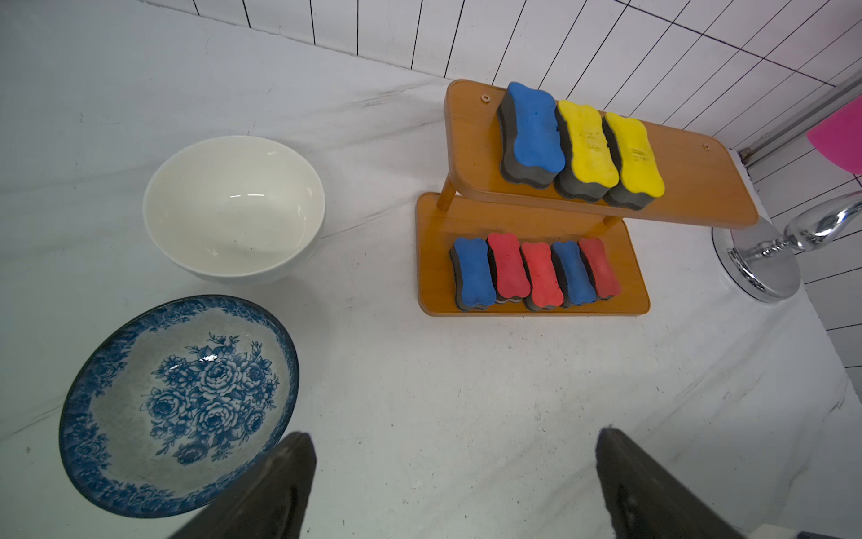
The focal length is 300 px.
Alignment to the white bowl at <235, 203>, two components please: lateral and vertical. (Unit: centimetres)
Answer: Slide 19.4 cm left and 1.5 cm up.
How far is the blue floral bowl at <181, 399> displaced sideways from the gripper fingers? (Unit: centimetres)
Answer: From here, 19.0 cm left.
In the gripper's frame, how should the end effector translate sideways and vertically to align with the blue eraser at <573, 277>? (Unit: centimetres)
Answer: Shift 13.8 cm right and 6.6 cm down.
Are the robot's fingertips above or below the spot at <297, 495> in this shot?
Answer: The robot's fingertips appear above the spot at <297, 495> in the shot.
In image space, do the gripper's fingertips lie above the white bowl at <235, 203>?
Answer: No.
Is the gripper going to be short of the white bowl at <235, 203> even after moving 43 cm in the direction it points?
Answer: No.
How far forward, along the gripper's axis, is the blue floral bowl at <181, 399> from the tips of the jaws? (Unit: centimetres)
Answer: Estimated 9.2 cm.
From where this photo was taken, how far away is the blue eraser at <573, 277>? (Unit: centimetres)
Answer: I'd estimate 32.8 cm.
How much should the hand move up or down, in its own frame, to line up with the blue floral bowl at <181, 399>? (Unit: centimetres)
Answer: It's 8.6 cm down in the gripper's frame.
